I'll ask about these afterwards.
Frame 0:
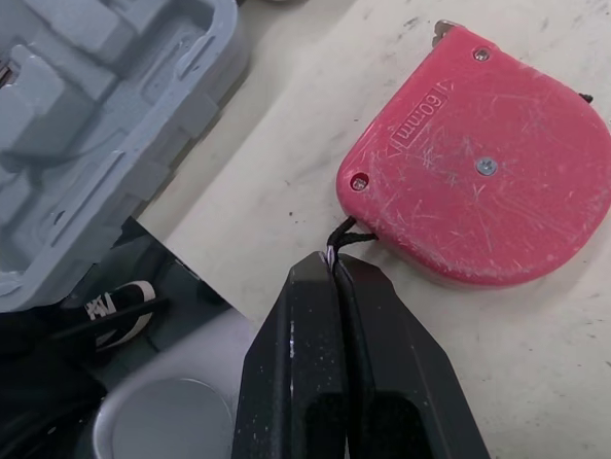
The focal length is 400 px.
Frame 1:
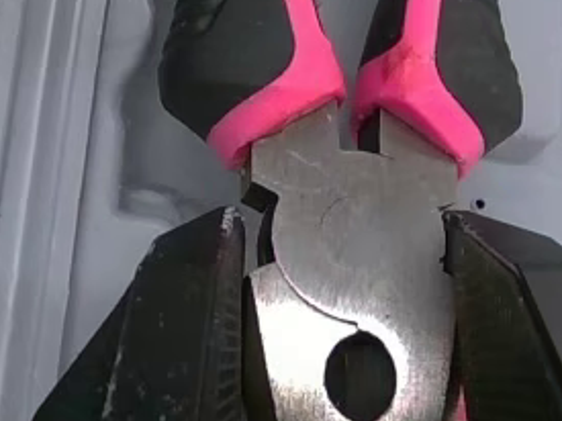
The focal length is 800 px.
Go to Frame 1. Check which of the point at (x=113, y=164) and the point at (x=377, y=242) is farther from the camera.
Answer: the point at (x=113, y=164)
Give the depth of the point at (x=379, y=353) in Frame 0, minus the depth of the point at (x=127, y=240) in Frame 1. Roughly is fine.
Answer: -54 mm
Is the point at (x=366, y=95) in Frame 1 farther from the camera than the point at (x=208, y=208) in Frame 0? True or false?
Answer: false
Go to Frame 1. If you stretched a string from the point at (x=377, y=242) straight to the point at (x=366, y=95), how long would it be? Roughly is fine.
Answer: 20 mm
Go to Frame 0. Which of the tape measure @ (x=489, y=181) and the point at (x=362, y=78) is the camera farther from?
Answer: the point at (x=362, y=78)
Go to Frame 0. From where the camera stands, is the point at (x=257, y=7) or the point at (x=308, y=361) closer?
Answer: the point at (x=308, y=361)
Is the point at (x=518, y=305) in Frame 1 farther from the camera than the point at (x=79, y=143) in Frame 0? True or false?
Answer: false
